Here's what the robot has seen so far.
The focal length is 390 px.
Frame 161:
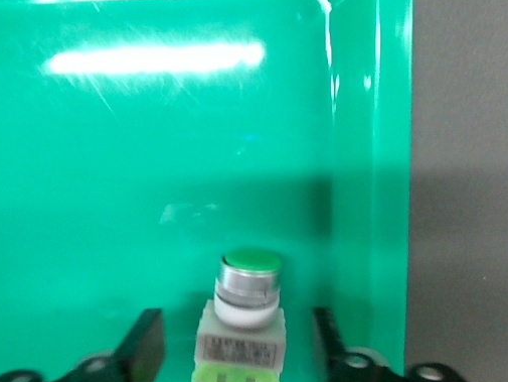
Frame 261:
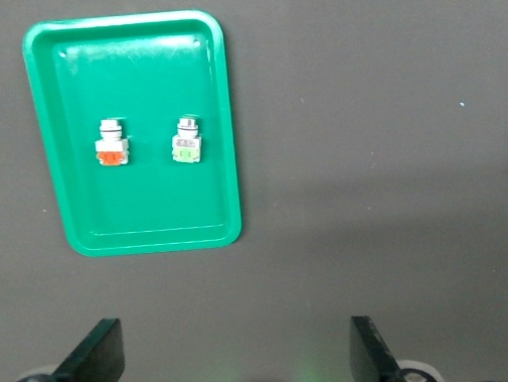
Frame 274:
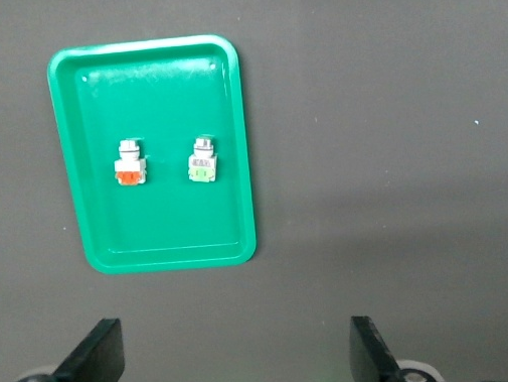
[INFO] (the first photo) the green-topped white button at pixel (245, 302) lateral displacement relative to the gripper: 0.3 centimetres to the right
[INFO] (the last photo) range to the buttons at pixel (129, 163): 56.0 centimetres
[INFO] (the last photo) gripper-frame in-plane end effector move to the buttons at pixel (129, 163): 18.1 centimetres to the left; 7.3 centimetres up
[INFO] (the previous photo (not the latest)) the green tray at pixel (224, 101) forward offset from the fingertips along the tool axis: 38.3 centimetres
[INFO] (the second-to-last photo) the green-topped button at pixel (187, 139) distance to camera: 54.3 centimetres
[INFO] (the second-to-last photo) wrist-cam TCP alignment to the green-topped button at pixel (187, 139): 9.5 centimetres to the left; 10.7 centimetres up
